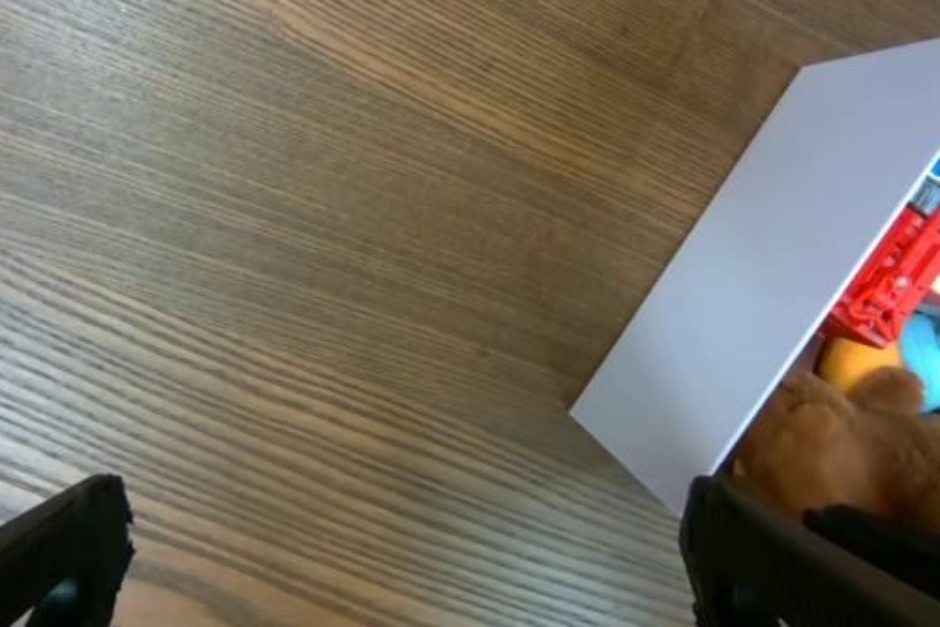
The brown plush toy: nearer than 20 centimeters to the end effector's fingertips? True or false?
False.
